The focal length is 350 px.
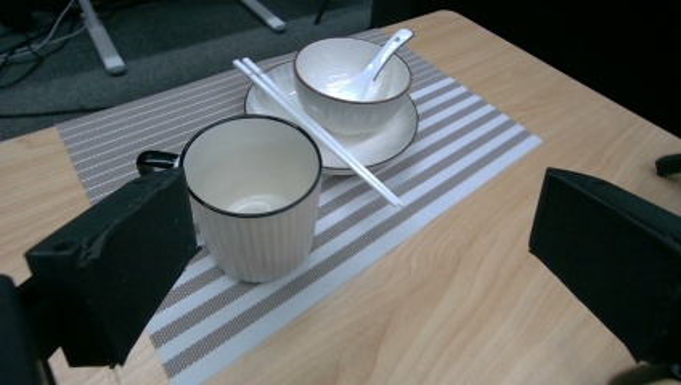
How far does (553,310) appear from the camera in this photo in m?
0.289

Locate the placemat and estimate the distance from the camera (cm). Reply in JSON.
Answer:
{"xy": [450, 172], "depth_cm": 37.4}

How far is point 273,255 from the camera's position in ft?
0.796

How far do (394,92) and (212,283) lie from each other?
0.251m

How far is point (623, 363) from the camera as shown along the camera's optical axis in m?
0.269

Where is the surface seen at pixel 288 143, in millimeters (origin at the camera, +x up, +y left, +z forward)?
(37, 40, 265)

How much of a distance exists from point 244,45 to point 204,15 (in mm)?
365

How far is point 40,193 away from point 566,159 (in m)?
0.549

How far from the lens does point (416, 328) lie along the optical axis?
26.8 cm

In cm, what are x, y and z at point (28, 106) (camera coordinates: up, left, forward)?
(32.9, 119.2, 132.0)

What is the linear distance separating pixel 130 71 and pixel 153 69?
9.1cm

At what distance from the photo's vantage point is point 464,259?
1.017ft

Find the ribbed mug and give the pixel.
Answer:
[251, 194]

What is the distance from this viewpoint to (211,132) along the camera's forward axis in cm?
24.5

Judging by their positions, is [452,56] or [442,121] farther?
[452,56]

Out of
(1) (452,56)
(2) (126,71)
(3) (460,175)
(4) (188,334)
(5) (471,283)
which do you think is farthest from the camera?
(2) (126,71)

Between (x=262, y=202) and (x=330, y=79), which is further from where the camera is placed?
(x=330, y=79)

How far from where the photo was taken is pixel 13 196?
309 millimetres

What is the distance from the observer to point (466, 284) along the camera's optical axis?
0.295 m
